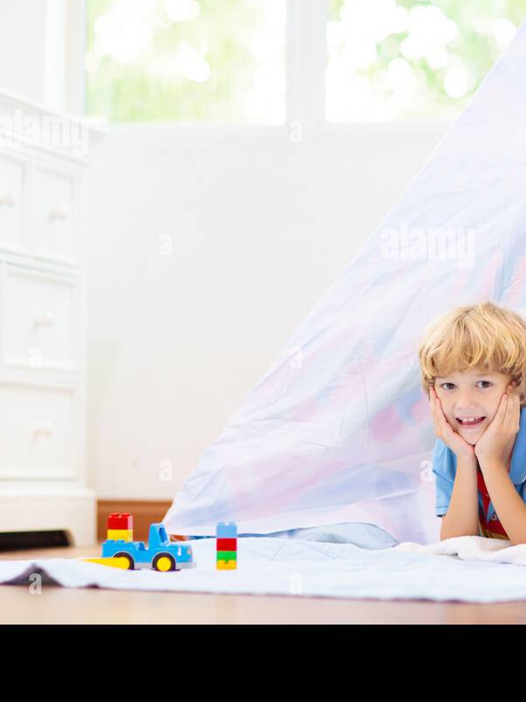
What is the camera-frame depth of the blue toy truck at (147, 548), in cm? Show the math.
Opposite edges: (101, 547), (191, 547)
Real size across the line of sight ≈ 13.3 cm
Size in the image = 191 − 101 = 90 px
Focal length ≈ 1320 px
Distance = focal length × real size ÷ size in the image = 1320 × 13.3 ÷ 90 = 195.1 cm
